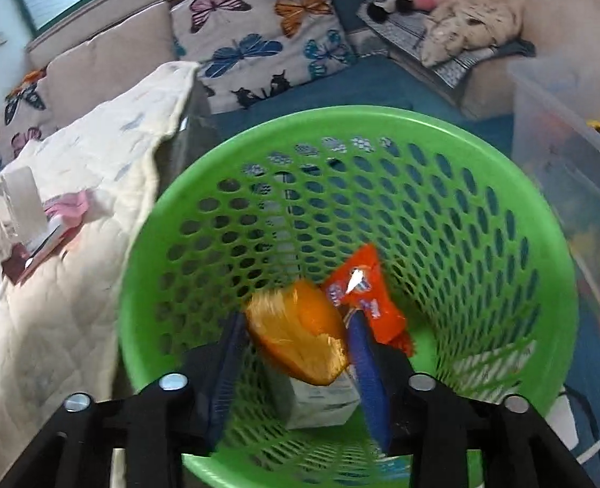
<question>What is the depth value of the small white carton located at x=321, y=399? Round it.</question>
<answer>About 27 centimetres</answer>
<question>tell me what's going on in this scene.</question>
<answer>a gripper is reaching over a round green plastic basket with holes in its sides, and there are a few pieces of rubbish in view there. a pale quilted cover is on the left, with a see-through plastic bin on the right. behind it all is a sofa area with butterfly-print cushions.</answer>
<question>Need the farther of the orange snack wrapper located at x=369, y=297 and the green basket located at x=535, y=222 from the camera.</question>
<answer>The orange snack wrapper</answer>
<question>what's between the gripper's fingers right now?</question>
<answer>it's got a curved orange piece that looks like fruit peel.</answer>
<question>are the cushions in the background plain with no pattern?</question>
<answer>no, at least one of them has butterflies printed on it.</answer>
